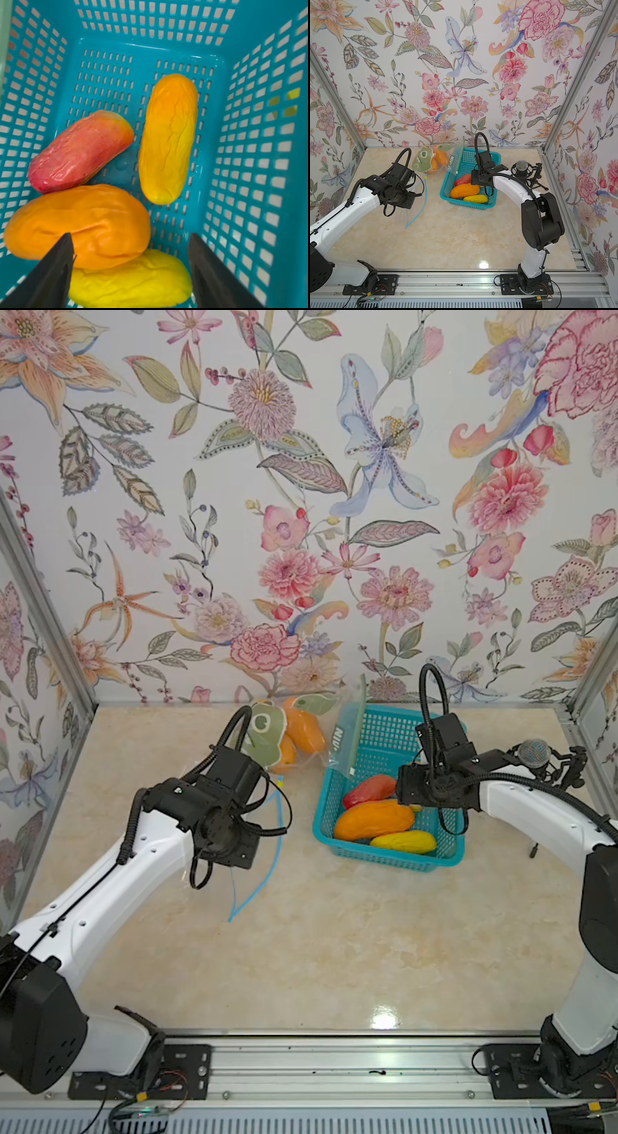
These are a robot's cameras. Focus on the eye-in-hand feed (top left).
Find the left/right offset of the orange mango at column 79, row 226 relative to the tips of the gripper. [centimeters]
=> Left: 4.4 cm.
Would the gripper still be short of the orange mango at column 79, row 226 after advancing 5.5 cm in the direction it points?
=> Nope.
